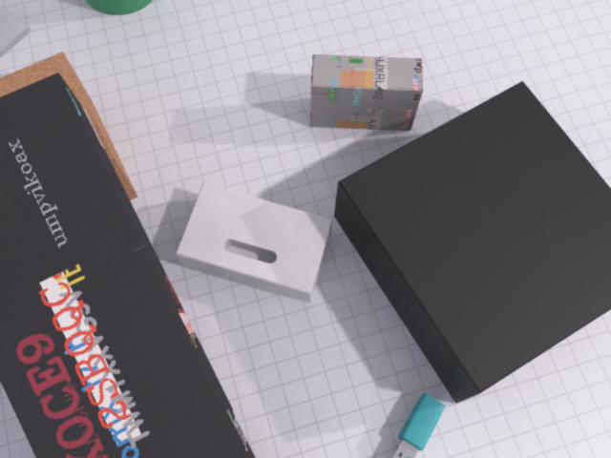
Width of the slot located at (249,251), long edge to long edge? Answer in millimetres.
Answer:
6
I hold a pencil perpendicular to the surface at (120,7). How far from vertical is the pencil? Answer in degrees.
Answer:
83
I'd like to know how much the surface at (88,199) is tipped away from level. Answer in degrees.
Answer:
14
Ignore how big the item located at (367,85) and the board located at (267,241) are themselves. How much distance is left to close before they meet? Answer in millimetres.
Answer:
53
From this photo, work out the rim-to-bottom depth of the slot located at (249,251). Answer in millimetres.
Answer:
11
